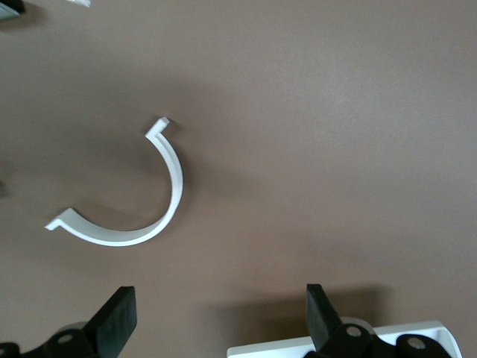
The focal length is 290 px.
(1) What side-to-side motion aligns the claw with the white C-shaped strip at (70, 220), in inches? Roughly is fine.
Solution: left: 8 in
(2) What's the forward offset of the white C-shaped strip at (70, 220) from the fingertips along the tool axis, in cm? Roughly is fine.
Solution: 19 cm
